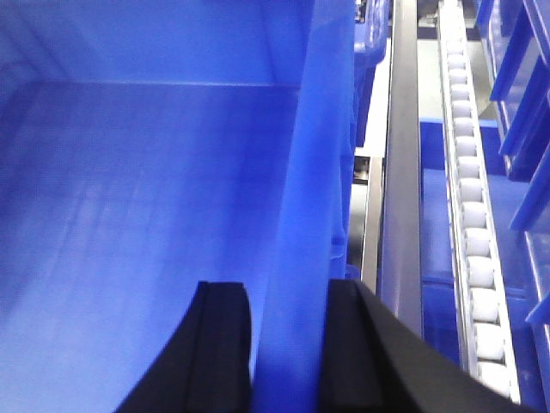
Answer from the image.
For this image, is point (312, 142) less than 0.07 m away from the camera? No
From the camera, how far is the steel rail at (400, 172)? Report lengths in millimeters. 457 mm
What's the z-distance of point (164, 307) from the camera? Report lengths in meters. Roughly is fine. 0.28 m
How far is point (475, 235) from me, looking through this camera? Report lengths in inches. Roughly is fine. 18 in
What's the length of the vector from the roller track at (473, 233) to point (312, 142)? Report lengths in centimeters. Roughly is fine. 36 cm
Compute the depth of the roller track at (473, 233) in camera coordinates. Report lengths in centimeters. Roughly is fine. 46 cm
